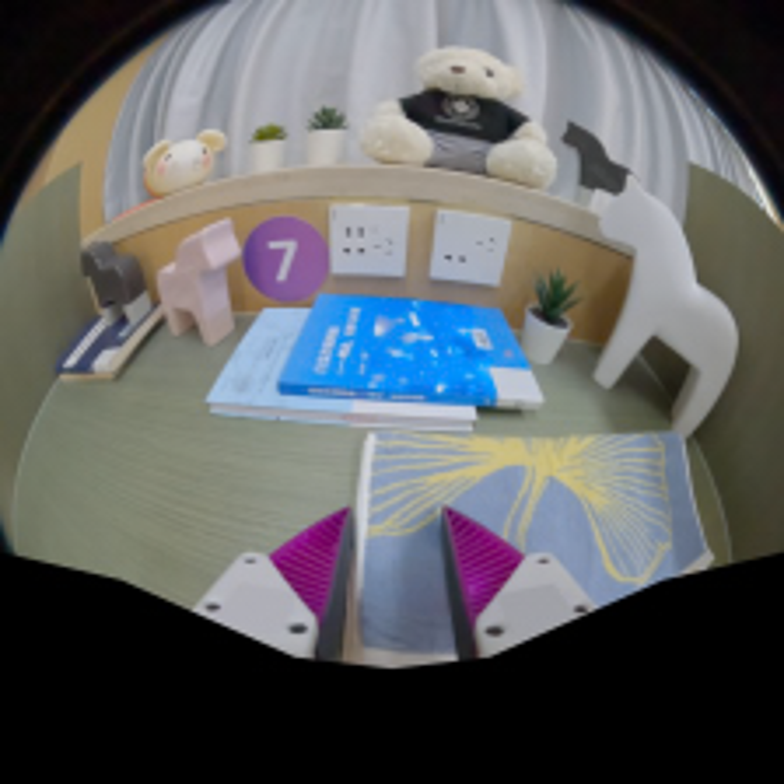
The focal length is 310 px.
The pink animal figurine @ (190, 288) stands 14.1 cm high.
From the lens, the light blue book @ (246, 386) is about 26.5 cm away.
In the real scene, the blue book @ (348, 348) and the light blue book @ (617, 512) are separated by 28.9 cm, point to point.
